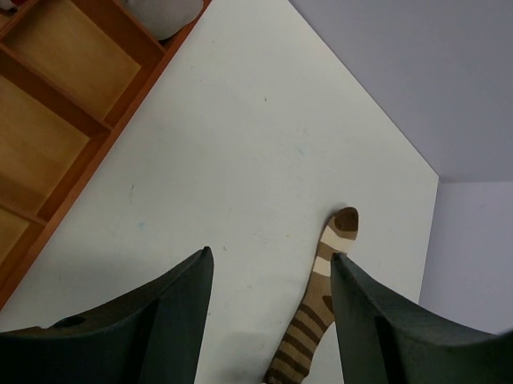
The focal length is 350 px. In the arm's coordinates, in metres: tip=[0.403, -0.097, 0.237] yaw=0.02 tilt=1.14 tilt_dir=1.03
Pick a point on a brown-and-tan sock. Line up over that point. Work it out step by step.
Brown-and-tan sock: pixel (289, 368)
Where the gripper would land: (85, 234)
Error right in the image ≈ 0.262 m
Error up in the image ≈ -0.197 m
Image right, in the arm's axes = (cos(yaw), sin(yaw)) = (cos(0.02), sin(0.02)) = (1.000, 0.020)
Image up, in the arm's axes = (-sin(yaw), cos(yaw)) = (-0.020, 1.000)
Move = error right × image right + error up × image up = 0.262 × (1.000, 0.020) + (-0.197) × (-0.020, 1.000) = (0.266, -0.192) m
Goal = tip + move = (0.403, -0.097) + (0.266, -0.192) = (0.669, -0.289) m
Length of the move = √(0.266² + (-0.192)²) = 0.328 m
Already lined up (within 0.02 m)? 0.328 ≥ 0.02, so no
